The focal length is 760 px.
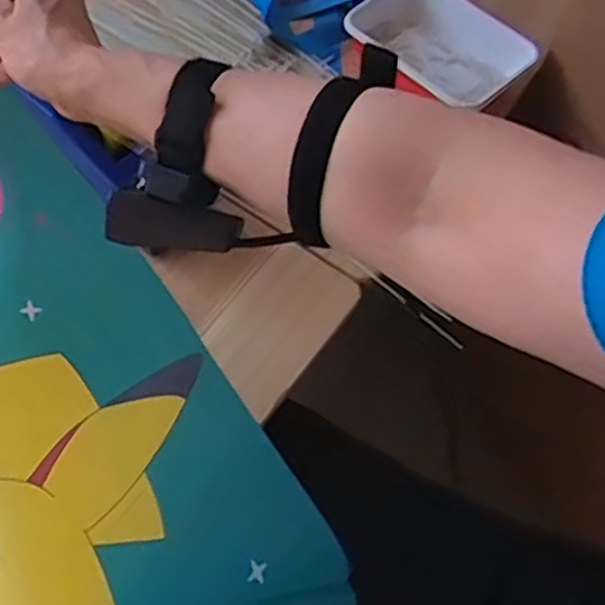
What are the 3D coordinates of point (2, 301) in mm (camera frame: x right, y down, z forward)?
(-185, 0, 444)

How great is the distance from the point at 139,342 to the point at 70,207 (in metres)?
0.10

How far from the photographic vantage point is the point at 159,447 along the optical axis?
1.532 ft

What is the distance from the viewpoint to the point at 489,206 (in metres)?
0.32

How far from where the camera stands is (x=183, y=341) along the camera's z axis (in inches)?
19.78

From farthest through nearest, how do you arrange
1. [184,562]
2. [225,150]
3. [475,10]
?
[475,10]
[184,562]
[225,150]

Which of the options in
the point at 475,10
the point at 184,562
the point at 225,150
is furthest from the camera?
the point at 475,10

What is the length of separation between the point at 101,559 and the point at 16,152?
0.872ft

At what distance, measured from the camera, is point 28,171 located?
1.585 feet

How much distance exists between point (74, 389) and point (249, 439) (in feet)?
0.41

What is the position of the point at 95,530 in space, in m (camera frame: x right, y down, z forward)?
(-0.120, 0.132, 0.425)

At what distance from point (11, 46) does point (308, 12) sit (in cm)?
50.1

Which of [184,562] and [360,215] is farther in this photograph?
[184,562]

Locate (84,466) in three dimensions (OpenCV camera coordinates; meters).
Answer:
(-0.129, 0.097, 0.433)

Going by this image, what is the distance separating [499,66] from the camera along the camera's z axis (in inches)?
32.66

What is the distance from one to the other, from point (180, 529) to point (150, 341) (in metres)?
0.12

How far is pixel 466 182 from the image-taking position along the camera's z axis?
32.4 centimetres

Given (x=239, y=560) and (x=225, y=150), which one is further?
(x=239, y=560)

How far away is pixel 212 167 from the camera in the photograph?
1.246ft

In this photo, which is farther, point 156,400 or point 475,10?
point 475,10

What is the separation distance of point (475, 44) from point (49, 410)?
613 mm

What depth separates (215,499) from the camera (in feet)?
1.56

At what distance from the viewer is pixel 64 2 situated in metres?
0.42
